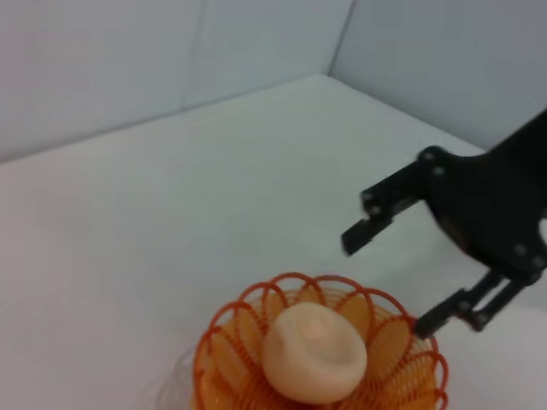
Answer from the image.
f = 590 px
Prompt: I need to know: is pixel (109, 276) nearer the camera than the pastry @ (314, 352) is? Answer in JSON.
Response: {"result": false}

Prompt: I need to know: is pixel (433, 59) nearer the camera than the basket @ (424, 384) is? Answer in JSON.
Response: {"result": false}

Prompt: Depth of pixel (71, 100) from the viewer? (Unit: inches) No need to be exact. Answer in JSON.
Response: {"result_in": 20}

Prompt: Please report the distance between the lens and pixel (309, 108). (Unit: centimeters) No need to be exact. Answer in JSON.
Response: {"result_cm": 81}

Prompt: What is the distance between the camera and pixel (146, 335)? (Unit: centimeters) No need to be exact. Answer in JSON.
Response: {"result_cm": 38}

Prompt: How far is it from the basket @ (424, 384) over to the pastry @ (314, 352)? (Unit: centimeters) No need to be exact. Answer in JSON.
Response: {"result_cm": 8}

